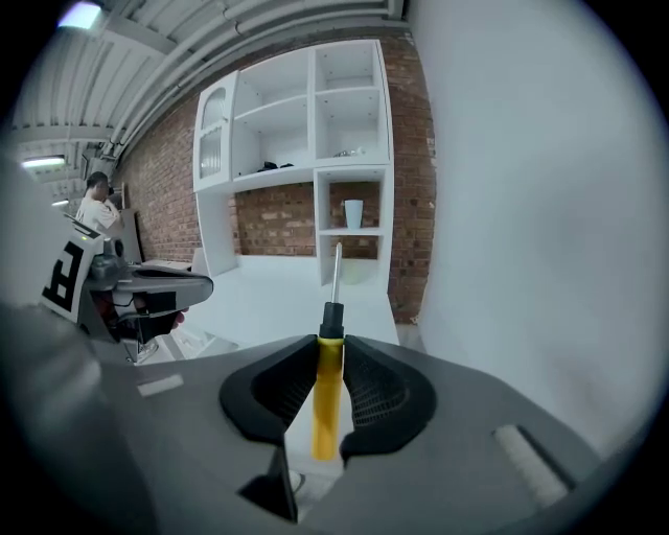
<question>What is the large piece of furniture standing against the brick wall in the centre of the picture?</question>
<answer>It is a white desk with a shelving unit above it.</answer>
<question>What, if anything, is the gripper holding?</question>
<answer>The gripper is holding a screwdriver with a yellow and black handle.</answer>
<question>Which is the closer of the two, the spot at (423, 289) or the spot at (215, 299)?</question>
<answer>the spot at (215, 299)</answer>
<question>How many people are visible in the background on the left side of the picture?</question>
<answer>One person</answer>
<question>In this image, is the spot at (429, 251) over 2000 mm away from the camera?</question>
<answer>no</answer>
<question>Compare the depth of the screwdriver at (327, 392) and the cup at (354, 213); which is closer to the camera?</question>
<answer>the screwdriver</answer>
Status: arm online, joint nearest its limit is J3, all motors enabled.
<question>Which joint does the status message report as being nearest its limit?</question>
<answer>The status message reports that joint J3 is nearest its limit.</answer>
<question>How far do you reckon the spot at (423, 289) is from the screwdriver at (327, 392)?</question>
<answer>1076 mm</answer>
